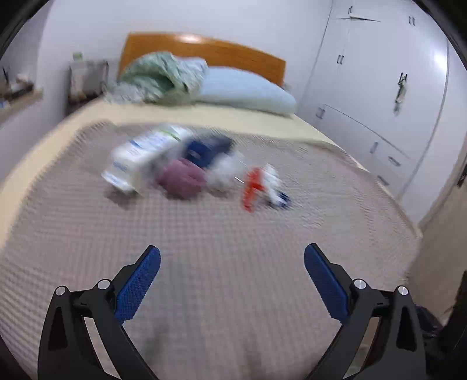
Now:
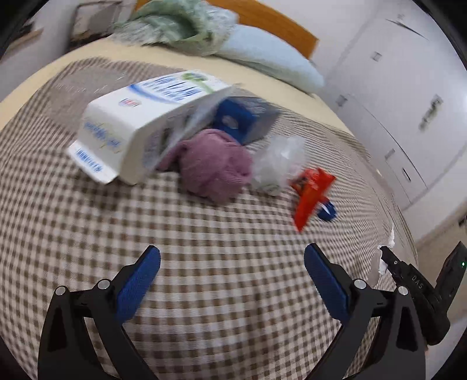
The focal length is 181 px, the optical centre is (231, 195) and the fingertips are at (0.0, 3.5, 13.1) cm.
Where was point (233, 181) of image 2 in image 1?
[192, 184]
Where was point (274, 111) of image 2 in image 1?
[227, 142]
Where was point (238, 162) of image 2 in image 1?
[196, 175]
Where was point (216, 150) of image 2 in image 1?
[181, 169]
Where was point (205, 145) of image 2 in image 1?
[175, 168]
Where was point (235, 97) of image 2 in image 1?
[199, 138]
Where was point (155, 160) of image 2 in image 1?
[148, 178]
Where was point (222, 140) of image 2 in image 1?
[184, 164]
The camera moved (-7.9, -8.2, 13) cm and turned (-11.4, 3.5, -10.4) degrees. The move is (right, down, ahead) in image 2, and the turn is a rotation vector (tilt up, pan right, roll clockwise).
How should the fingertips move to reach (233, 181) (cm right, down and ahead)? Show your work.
Same point in image 1: (192, 184)
Lens distortion: small
Without the rotation = (192, 184) rotated by (11.4, -3.5, 10.4) degrees = (185, 138)
Parallax in x = 185 - 233 = -48 px
Pixels from centre = 185 - 231 = -46 px
Depth = (focal length * move right - pixels from centre * move ahead) / parallax = (181 * (-7.9) - (-46) * 13) / (-48) = (-1429.9 - (-598)) / (-48) = -831.9 / (-48) = 17.3 cm
Right of the camera = (x - centre x) * depth / focal length = (233 - 231) * 17.3 / 181 = 0.2 cm
Down from the camera = (y - centre y) * depth / focal length = (181 - 195) * 17.3 / 181 = -1.3 cm
Offset = (right, down, depth) - fingertips = (0.2, -1.3, 17.3) - (0.0, 3.5, 13.1) = (0.2, -4.8, 4.2) cm
Would closing now pinch that exact spot? no
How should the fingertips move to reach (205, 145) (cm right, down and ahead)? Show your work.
Same point in image 1: (175, 168)
Lens distortion: too large to triangulate
Depth by eye: about 15.4 cm
Right of the camera = (x - centre x) * depth / focal length = (205 - 231) * 15.4 / 181 = -2.2 cm
Down from the camera = (y - centre y) * depth / focal length = (145 - 195) * 15.4 / 181 = -4.3 cm
Offset = (right, down, depth) - fingertips = (-2.2, -4.3, 15.4) - (0.0, 3.5, 13.1) = (-2.2, -7.8, 2.3) cm
Would closing now pinch that exact spot? no
